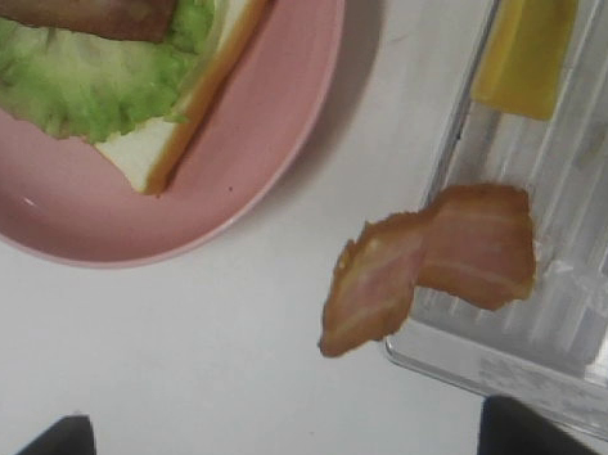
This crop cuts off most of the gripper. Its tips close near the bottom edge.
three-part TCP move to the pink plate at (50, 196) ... 10 centimeters to the left, 1 centimeter up and 19 centimeters forward
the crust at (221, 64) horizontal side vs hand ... left
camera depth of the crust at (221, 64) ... 26 centimeters
